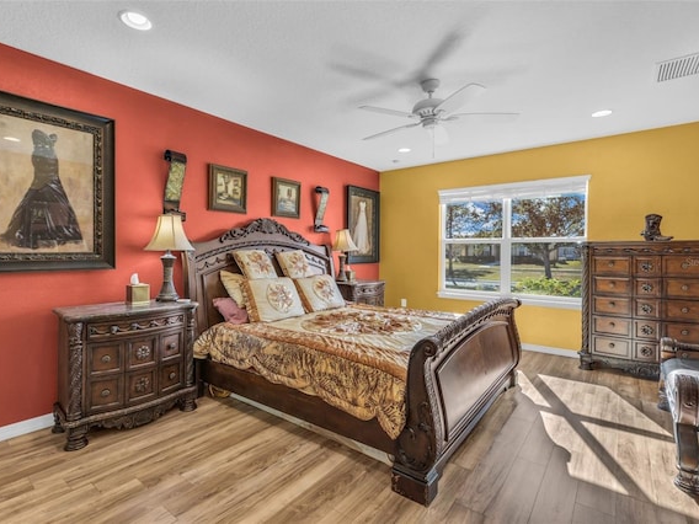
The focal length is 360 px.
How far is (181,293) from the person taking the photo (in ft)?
10.9

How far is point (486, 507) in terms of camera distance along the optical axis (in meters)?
1.88

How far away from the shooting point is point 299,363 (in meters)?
2.47

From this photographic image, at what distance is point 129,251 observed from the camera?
304 centimetres

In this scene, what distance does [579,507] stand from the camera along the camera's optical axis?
190 cm

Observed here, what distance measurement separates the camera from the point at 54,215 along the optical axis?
2580 mm

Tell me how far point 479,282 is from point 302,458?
3911 mm

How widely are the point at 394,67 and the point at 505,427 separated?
282cm

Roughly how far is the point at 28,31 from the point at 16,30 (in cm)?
7

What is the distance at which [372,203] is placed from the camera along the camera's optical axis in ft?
19.5

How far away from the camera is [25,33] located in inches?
88.0

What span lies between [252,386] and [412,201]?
4.01 meters

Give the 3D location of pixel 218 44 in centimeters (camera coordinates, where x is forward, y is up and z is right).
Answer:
(237, 146, -89)

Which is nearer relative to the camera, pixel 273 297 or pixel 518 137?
pixel 273 297

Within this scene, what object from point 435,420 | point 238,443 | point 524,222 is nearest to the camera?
point 435,420

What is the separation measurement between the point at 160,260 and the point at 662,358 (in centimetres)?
426

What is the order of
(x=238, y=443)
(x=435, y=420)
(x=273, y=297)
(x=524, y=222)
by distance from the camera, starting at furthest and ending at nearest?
(x=524, y=222) → (x=273, y=297) → (x=238, y=443) → (x=435, y=420)

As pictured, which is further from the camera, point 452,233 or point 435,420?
point 452,233

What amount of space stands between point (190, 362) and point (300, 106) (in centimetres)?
251

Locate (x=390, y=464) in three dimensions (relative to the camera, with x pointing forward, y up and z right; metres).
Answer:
(2.24, -1.27, 0.25)

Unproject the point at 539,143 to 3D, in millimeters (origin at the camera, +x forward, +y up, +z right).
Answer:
(4571, 1487, 2372)

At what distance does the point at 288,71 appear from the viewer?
8.94 ft

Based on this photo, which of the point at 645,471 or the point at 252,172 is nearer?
the point at 645,471
